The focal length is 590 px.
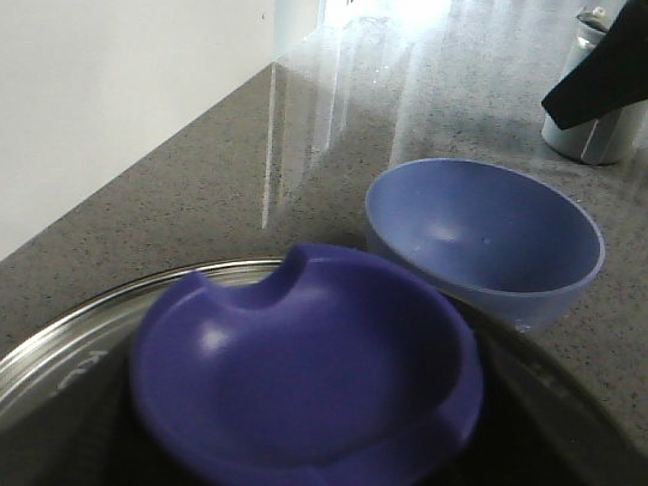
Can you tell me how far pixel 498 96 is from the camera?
2.349ft

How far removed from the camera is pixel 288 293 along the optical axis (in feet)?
0.400

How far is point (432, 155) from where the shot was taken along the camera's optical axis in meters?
0.583

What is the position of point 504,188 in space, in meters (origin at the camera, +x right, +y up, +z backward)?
(0.131, 0.040, -0.432)

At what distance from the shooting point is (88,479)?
0.313 feet

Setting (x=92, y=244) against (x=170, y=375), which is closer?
(x=170, y=375)

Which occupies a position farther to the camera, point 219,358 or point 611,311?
point 611,311

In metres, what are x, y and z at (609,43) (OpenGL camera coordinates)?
(0.139, 0.097, -0.288)

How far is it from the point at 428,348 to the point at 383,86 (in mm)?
633

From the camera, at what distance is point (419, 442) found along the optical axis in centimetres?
9.2

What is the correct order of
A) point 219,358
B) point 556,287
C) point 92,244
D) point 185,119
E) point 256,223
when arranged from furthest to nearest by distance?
1. point 185,119
2. point 256,223
3. point 92,244
4. point 556,287
5. point 219,358

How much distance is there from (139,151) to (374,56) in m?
0.393

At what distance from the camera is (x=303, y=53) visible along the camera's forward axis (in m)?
0.775

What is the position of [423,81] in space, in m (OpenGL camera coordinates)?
(0.124, 0.201, -0.729)

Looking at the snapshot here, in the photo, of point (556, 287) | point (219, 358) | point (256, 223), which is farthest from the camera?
point (256, 223)

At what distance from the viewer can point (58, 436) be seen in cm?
8.0

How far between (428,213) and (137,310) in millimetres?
296

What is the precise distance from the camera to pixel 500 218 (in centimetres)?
43.6

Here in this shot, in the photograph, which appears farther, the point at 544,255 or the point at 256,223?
the point at 256,223

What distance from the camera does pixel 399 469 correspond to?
0.289ft

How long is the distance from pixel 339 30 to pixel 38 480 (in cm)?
86.1

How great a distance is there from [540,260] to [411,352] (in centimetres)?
32.4

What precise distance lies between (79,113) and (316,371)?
1.250 feet
